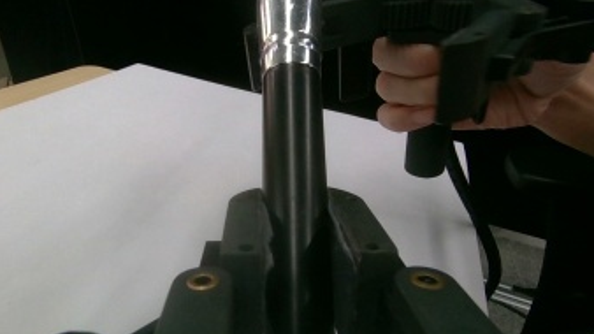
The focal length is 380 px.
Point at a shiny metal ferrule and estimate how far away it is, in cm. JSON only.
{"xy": [299, 32], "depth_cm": 9.0}
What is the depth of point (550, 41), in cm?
12.3
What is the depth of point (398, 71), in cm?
20.1
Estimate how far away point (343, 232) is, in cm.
8.1
